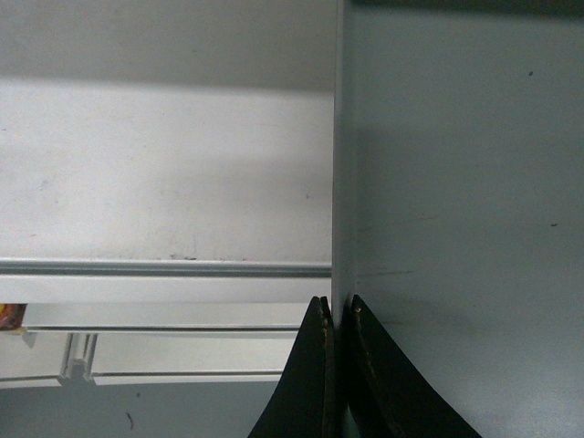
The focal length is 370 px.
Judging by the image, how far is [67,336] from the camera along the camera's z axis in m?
0.706

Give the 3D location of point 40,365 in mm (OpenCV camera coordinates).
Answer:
(-479, 254, 678)

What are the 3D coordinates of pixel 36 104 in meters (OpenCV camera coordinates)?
(-0.174, -0.080, 0.242)

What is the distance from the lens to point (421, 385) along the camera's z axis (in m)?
0.068

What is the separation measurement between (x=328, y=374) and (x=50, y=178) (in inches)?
8.82

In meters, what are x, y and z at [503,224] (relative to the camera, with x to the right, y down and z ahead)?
(0.064, -0.001, 0.118)

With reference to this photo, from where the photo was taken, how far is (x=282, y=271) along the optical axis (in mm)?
212

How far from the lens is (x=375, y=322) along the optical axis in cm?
8.4

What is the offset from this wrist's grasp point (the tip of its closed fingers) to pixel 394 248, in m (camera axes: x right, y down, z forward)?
(0.019, -0.016, 0.011)

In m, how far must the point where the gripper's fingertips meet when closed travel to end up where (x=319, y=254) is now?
0.116

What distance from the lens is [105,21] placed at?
0.907 ft

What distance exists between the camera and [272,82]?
0.263m

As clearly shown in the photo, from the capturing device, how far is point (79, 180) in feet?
0.730

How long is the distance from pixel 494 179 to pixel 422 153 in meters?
0.025

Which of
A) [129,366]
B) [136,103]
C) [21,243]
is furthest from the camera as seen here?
[129,366]

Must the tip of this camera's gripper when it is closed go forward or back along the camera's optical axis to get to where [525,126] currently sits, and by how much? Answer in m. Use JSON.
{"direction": "forward", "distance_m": 0.026}

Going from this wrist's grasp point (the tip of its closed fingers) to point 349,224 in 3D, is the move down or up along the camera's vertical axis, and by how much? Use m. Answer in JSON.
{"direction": "up", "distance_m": 0.023}

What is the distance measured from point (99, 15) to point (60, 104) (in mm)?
86

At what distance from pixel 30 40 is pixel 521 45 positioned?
309 millimetres

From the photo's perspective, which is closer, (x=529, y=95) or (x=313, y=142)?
(x=529, y=95)

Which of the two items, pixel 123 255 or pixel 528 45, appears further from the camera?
pixel 123 255

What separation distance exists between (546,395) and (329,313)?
67 mm

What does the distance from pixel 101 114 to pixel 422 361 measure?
24.3 centimetres

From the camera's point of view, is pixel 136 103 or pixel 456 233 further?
pixel 136 103

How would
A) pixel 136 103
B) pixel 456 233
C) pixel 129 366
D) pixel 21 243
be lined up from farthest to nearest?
pixel 129 366 → pixel 136 103 → pixel 21 243 → pixel 456 233

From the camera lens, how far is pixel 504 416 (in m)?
0.100

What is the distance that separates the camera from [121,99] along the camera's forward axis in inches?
9.78
